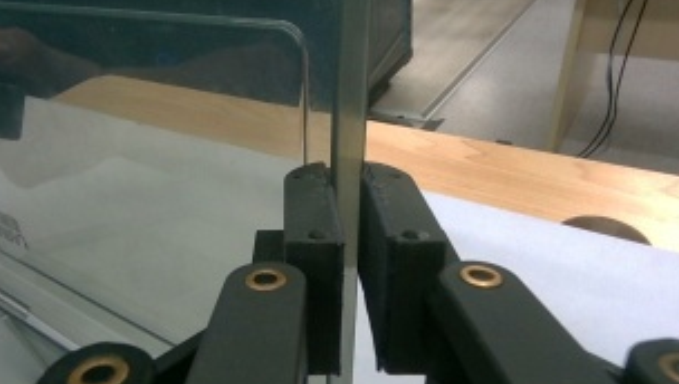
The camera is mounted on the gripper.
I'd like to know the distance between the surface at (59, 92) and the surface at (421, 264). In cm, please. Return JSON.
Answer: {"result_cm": 14.1}
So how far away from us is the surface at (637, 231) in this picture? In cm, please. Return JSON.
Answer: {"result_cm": 28.8}
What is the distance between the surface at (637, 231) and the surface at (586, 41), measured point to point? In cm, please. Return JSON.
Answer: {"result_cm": 119.0}
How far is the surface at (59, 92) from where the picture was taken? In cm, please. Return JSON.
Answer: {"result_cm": 15.8}
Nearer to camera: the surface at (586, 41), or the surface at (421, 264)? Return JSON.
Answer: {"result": "surface at (421, 264)"}
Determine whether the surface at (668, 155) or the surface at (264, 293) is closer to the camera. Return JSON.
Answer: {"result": "surface at (264, 293)"}
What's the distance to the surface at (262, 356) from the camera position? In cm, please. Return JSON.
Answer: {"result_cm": 5.4}
